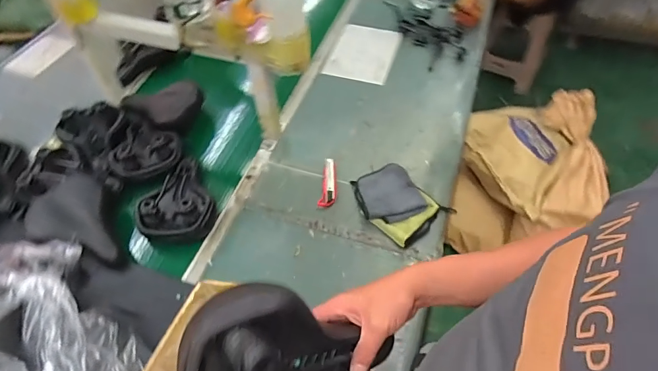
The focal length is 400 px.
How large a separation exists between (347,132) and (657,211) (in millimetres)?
943

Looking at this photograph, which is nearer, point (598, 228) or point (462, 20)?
point (598, 228)

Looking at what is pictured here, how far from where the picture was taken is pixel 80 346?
24.20 inches

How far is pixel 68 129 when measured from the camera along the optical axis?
1113 millimetres

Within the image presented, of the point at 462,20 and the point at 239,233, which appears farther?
the point at 462,20

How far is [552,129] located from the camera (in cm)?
153.0

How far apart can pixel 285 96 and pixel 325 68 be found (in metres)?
0.168

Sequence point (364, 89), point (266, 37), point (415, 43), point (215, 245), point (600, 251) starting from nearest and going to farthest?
point (600, 251) < point (266, 37) < point (215, 245) < point (364, 89) < point (415, 43)

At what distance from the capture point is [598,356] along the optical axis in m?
0.217

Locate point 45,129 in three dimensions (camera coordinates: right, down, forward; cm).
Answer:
(-83.7, -16.5, 118.1)

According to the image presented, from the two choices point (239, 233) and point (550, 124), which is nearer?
point (239, 233)

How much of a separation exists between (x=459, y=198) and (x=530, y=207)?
26.1cm

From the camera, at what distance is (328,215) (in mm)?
1000

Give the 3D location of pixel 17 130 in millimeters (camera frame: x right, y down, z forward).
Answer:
(-871, -154, 1116)

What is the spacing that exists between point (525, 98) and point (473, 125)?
1.091 m

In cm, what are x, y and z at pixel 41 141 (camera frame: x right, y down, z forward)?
(-81.8, -12.5, 113.5)

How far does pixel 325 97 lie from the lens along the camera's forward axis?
121.4 centimetres

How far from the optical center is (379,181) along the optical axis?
1.026 meters

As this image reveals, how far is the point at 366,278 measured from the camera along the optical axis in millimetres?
911

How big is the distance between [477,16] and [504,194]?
2.212 feet

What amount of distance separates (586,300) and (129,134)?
1.121 m

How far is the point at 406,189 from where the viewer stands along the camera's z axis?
0.995 meters

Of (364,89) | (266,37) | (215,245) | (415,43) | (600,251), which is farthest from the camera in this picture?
(415,43)
